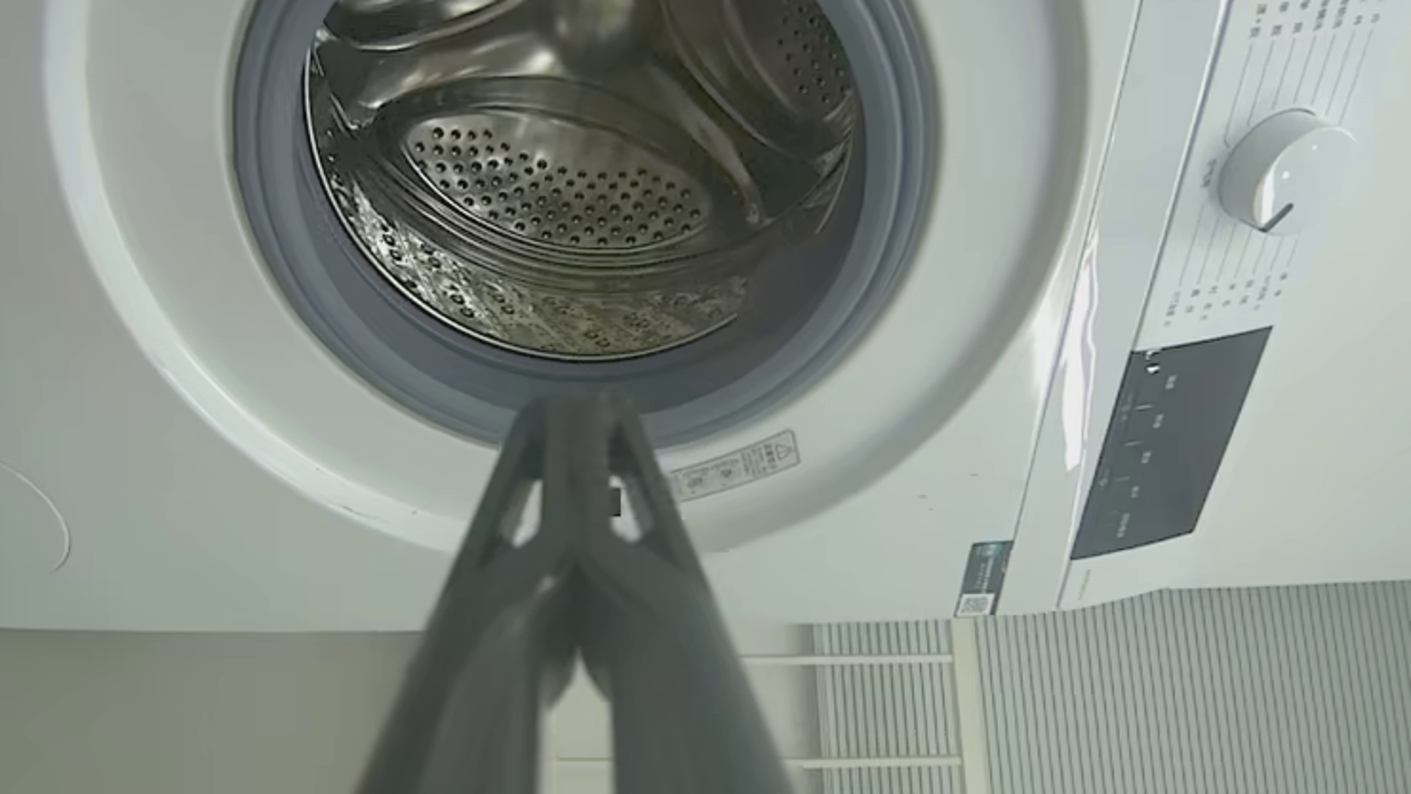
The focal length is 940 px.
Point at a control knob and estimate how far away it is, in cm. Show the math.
Pixel: (1278, 170)
Edge pixels: (1250, 225), (1318, 117)
Size in pixels = sqrt((1318 - 1250)^2 + (225 - 117)^2) = 128 px
Physical size: about 5.6 cm
Depth = focal length * physical size / size in pixels = 940 * 5.6 / 128 = 41.1 cm
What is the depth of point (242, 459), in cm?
55.5
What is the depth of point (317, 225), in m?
0.502
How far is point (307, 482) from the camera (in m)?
0.570
